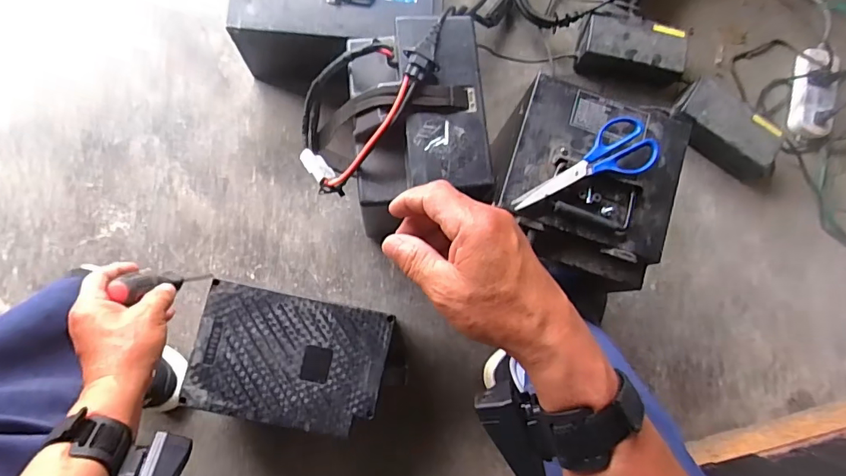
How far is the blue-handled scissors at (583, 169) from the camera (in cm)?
49.0
